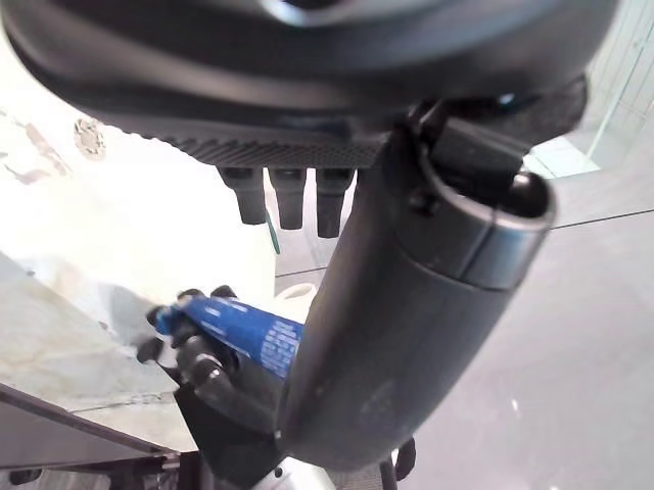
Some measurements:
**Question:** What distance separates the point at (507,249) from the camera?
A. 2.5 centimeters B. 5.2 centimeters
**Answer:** B

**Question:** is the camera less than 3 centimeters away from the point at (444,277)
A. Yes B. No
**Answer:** B

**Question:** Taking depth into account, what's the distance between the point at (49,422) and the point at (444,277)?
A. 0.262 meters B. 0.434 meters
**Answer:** B

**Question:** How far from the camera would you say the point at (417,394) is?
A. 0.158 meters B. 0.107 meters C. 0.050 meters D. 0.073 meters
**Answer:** D

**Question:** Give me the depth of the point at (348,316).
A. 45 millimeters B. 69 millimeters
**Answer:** B

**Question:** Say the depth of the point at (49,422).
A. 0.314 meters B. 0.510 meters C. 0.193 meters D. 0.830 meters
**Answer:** A

